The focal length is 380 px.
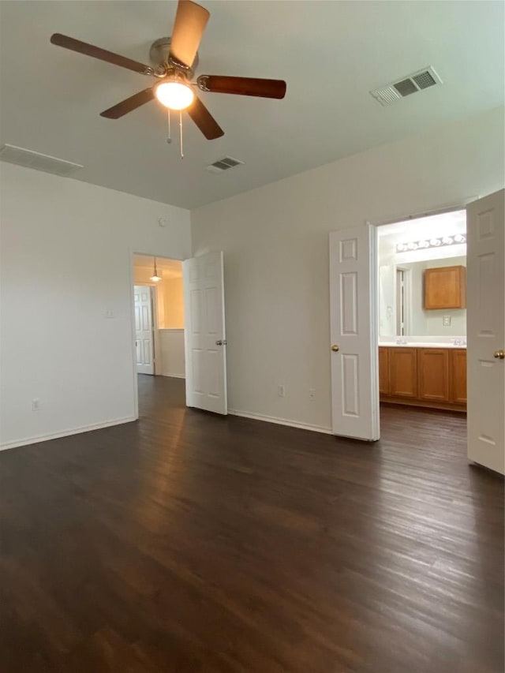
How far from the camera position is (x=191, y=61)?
6.68ft

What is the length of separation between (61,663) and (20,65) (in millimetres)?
3257

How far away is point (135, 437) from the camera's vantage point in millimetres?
4195

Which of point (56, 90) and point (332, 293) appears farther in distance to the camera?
point (332, 293)

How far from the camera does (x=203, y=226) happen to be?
5.52 m

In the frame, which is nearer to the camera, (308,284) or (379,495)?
(379,495)

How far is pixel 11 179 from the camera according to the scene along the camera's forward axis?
12.8ft

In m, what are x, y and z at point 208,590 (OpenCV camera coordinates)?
(-0.21, 1.19, 1.76)

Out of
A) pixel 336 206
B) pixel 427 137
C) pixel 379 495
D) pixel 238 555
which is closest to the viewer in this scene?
pixel 238 555

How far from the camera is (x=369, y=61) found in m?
2.47

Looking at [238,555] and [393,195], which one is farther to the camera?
[393,195]

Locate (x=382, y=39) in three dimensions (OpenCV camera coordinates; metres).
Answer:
(0.79, -1.81, 2.29)

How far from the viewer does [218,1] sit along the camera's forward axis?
1.99 metres

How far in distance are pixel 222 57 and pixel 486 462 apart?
11.6 feet

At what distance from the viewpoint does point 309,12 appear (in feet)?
6.77

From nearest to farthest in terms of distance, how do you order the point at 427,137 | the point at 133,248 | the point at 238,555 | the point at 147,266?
the point at 238,555 < the point at 427,137 < the point at 133,248 < the point at 147,266

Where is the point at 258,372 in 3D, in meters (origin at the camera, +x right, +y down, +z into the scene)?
(0.08, 0.47, 4.94)

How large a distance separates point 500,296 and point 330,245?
5.61 feet

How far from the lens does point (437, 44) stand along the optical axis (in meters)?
2.35

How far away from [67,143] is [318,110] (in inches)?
90.7

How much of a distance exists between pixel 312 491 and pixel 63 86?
3.41 meters

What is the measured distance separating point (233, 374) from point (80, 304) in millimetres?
2150

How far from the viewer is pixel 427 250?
19.8 ft
